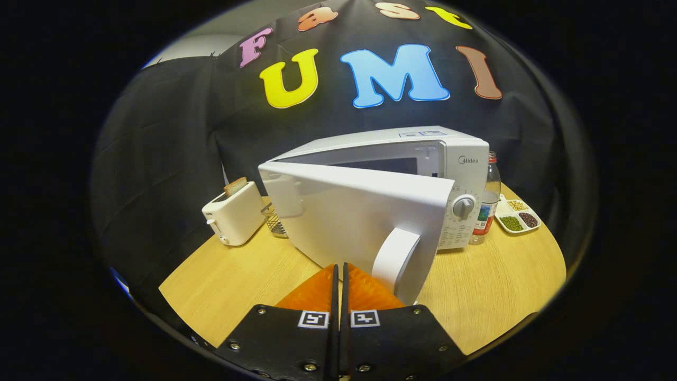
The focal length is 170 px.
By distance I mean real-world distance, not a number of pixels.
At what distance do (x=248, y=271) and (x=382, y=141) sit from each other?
1.425 feet

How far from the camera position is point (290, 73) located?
52.9cm

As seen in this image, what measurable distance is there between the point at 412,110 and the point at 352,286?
1.974 ft

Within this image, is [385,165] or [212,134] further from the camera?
[212,134]

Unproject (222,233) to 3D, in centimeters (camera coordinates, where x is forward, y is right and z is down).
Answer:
(43.3, -37.4, 12.9)

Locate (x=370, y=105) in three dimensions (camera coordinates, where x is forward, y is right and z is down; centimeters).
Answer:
(52.8, 9.5, -37.2)

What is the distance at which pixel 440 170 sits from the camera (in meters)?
0.215

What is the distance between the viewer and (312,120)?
622 mm

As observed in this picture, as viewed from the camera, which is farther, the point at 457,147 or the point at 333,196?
the point at 457,147

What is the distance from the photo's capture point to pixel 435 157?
0.709ft

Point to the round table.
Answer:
[492, 296]

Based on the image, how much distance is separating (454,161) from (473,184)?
0.055 metres

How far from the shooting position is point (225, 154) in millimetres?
811

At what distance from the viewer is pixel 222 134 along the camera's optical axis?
747 millimetres

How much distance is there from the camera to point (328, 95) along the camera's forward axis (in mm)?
550

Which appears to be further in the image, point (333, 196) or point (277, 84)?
point (277, 84)

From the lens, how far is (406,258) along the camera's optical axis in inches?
4.04

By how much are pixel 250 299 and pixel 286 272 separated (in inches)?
4.51
